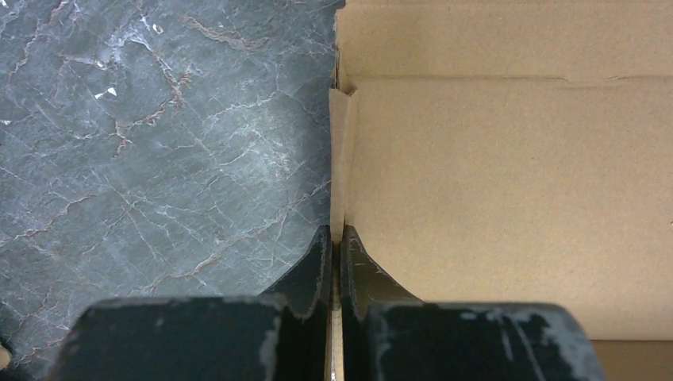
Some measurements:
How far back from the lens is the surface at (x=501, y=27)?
Close to 12.5 centimetres.
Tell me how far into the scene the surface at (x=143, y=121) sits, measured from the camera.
13.8 centimetres, roughly.
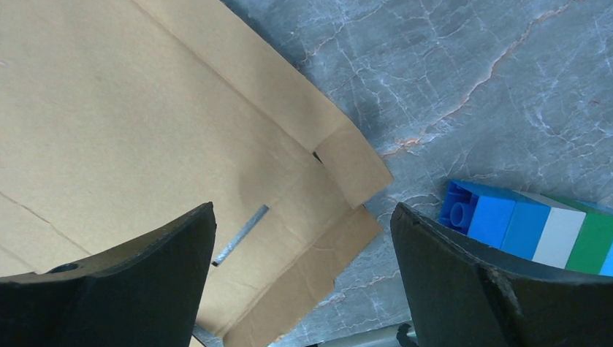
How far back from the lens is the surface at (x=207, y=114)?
Close to 17.0 centimetres.
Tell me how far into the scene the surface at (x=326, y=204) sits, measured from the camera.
18.4 centimetres, roughly.
